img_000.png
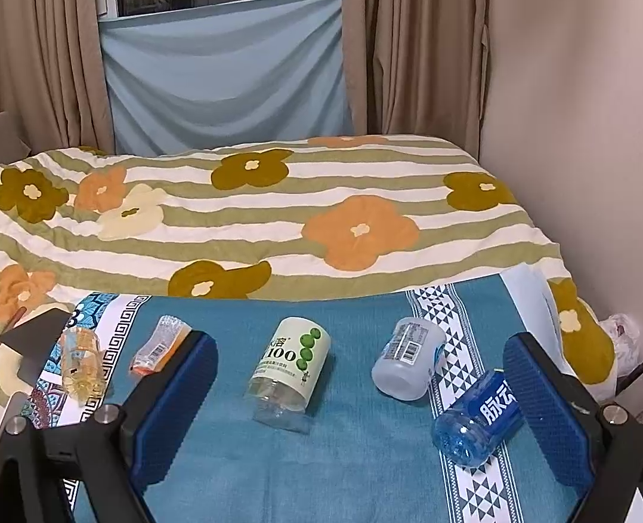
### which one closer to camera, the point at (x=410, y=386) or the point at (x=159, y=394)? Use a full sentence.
In the comparison between the point at (x=410, y=386) and the point at (x=159, y=394), the closer to the camera is the point at (x=159, y=394).

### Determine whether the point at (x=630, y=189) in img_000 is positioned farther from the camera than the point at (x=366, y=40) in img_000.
no

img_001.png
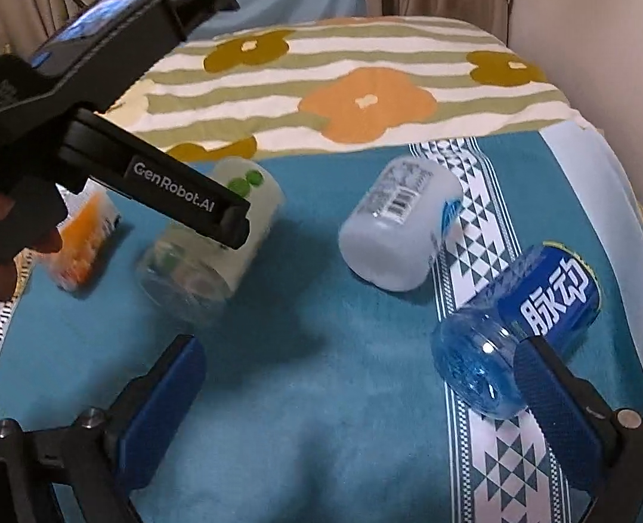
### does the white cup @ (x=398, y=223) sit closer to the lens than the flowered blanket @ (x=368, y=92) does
yes

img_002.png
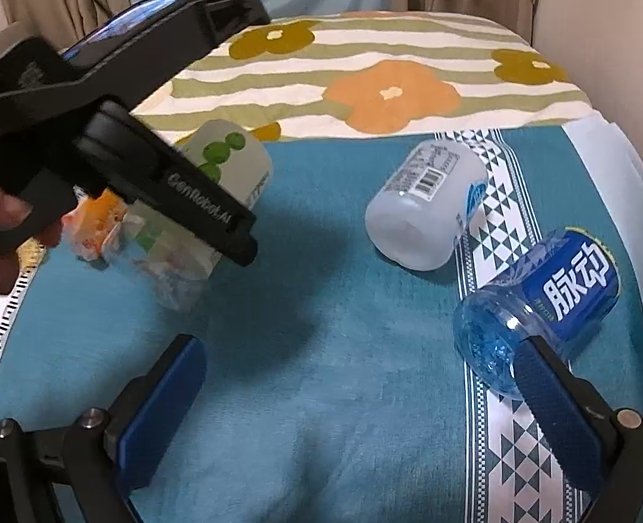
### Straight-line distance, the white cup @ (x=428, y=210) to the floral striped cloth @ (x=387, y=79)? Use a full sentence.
Measured in 3D, the distance from the white cup @ (x=428, y=210) to the floral striped cloth @ (x=387, y=79) is 25.3 inches.

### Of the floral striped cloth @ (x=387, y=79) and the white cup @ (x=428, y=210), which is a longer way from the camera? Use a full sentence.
Of the floral striped cloth @ (x=387, y=79) and the white cup @ (x=428, y=210), the one with the larger depth is the floral striped cloth.

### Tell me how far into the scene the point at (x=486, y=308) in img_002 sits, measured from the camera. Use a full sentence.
The point at (x=486, y=308) in img_002 sits 6.2 inches from the camera.

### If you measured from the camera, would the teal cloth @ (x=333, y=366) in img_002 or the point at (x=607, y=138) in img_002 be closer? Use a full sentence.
Of the two, the teal cloth @ (x=333, y=366) in img_002 and the point at (x=607, y=138) in img_002, the one nearest the camera is the teal cloth @ (x=333, y=366) in img_002.

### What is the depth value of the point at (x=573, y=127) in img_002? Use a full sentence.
The point at (x=573, y=127) in img_002 lies at roughly 11.8 inches from the camera.

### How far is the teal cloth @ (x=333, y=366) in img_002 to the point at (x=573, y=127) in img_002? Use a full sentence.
distance from the teal cloth @ (x=333, y=366) in img_002 to the point at (x=573, y=127) in img_002 is roughly 13.2 inches

